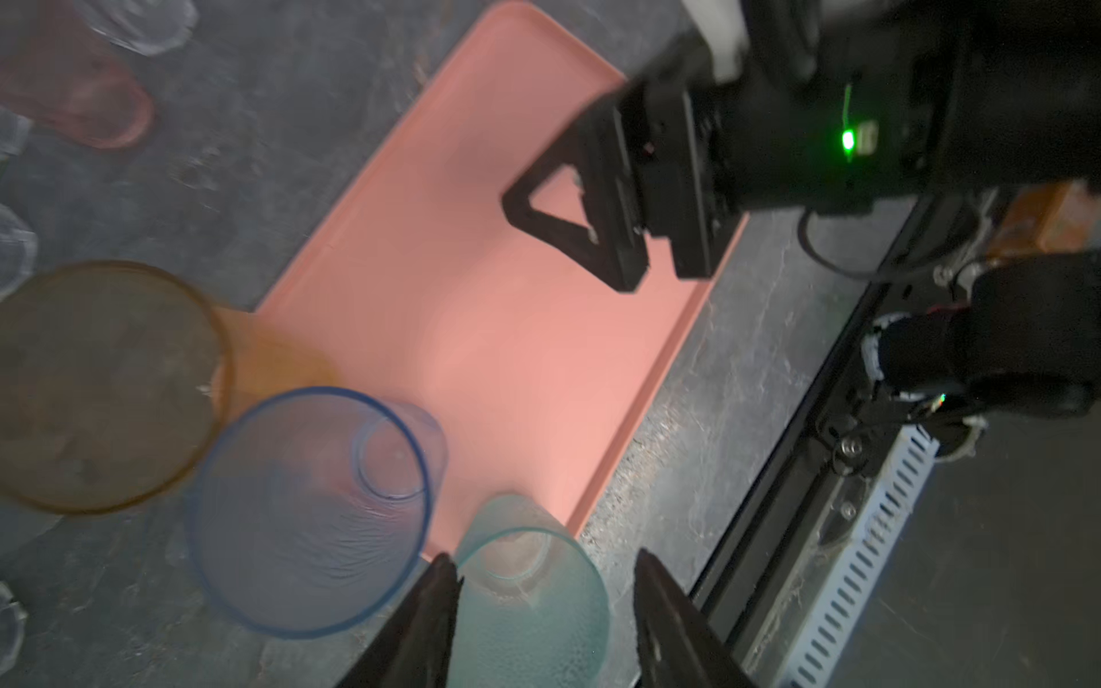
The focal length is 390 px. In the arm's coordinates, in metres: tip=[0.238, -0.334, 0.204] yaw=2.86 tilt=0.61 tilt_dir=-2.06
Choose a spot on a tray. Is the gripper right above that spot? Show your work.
Tray: pixel (456, 319)
Spot straight below the gripper: (506, 461)
Offset right in the image ≈ -0.038 m
Offset up in the image ≈ 0.099 m
Image right, in the arm's axes = (cos(yaw), sin(yaw)) = (cos(2.86), sin(2.86)) = (-0.961, 0.278)
Image up, in the arm's axes = (-sin(yaw), cos(yaw)) = (-0.278, -0.961)
Move = offset right × image right + offset up × image up = -0.038 × (-0.961, 0.278) + 0.099 × (-0.278, -0.961) = (0.009, -0.106) m
Target = tip + move = (0.238, -0.334) + (0.009, -0.106) = (0.247, -0.440) m
Distance to move = √(0.009² + (-0.106)²) = 0.106 m
Lined up (within 0.02 m)? 0.106 ≥ 0.02, so no
